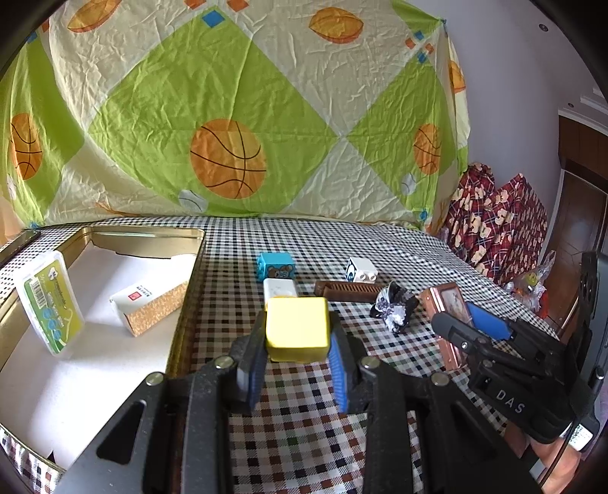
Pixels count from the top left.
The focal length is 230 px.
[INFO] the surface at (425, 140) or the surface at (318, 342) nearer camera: the surface at (318, 342)
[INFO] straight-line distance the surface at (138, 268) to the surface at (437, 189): 78.1 cm
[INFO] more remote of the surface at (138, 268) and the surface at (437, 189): the surface at (437, 189)
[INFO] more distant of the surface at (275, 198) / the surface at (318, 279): the surface at (275, 198)
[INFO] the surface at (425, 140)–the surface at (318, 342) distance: 68.3 cm
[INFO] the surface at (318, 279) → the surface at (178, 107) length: 38.9 cm
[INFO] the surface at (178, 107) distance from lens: 31.3 cm
